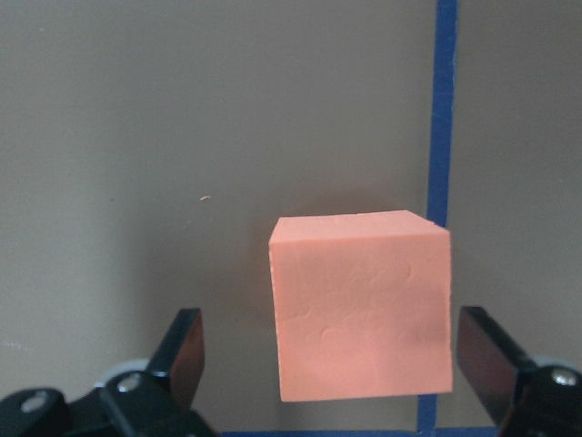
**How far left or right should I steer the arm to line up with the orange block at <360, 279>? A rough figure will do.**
right: 0.01 meters

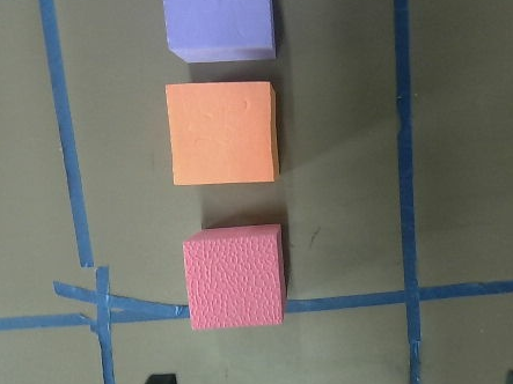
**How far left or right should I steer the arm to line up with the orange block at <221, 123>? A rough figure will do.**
left: 0.06 meters

